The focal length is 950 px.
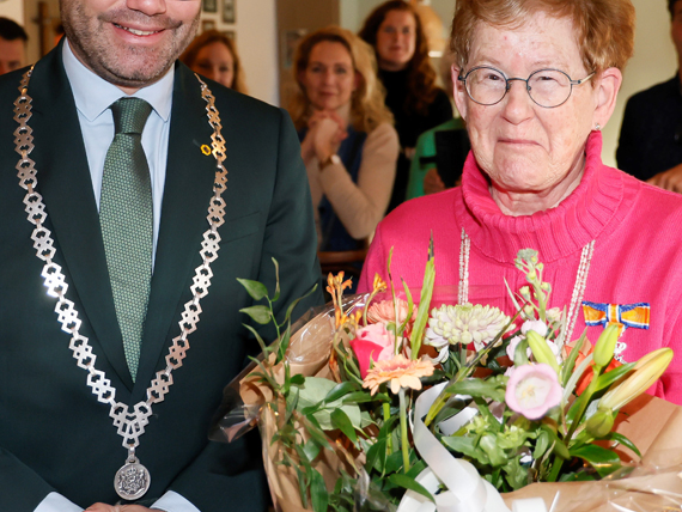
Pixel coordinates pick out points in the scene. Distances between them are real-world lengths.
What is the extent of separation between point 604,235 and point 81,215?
2.03 feet

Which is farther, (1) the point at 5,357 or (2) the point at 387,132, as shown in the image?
(2) the point at 387,132

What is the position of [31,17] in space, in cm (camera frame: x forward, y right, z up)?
(437, -145, 112)

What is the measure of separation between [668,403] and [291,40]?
20.1 feet

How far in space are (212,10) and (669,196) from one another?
5667 millimetres

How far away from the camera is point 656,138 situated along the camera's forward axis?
2856 mm

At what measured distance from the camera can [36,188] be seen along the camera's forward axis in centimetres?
110

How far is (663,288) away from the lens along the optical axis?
3.54 ft

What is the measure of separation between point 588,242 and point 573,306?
0.44ft

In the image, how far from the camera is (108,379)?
1.11 meters

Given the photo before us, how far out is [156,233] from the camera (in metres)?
1.14

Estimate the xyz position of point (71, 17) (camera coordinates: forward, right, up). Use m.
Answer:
(1.10, -0.32, 0.28)

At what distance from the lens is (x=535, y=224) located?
115cm

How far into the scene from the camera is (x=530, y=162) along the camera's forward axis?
43.9 inches

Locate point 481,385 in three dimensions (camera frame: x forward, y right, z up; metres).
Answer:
(0.76, 0.11, -0.10)

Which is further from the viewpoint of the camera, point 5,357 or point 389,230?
point 389,230

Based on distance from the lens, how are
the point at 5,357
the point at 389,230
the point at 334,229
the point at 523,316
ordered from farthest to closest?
the point at 334,229 > the point at 389,230 > the point at 5,357 > the point at 523,316

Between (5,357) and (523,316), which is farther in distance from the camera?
(5,357)

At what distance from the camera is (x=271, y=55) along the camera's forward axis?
694 cm

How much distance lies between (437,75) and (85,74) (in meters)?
2.94

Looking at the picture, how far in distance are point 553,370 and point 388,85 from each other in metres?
3.24

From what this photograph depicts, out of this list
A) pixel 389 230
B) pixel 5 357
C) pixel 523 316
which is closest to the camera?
pixel 523 316

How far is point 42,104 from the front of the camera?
3.76 ft
